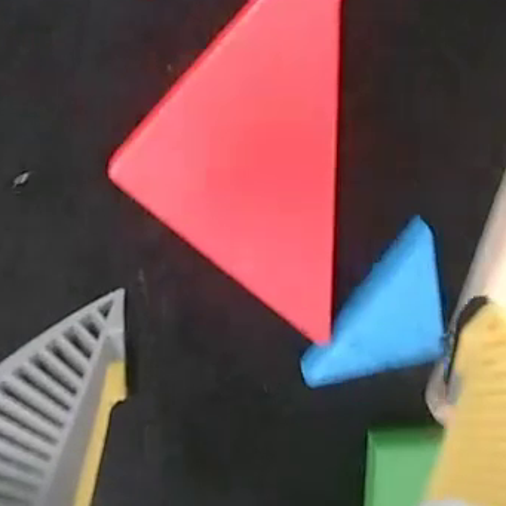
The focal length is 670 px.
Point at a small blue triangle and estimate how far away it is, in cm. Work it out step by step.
Position in the image: (388, 327)
Edges: (353, 292), (434, 357)
Apparent span = √((434 - 353)² + (357 - 292)²) = 104 px
Actual span ≈ 2.5 cm
Distance from the camera = focal length · actual span / apparent span = 670 · 2.5 / 104 = 16.1 cm
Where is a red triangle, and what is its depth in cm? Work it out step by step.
Position in the image: (230, 162)
Edges: (144, 120), (336, 127)
Apparent span = √((336 - 144)² + (127 - 120)²) = 192 px
Actual span ≈ 4.0 cm
Distance from the camera = focal length · actual span / apparent span = 670 · 4.0 / 192 = 14.0 cm
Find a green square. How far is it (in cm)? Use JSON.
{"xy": [401, 456], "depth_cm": 17.4}
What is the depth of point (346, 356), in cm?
16.3
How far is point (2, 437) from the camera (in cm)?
9.0
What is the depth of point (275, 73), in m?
0.136
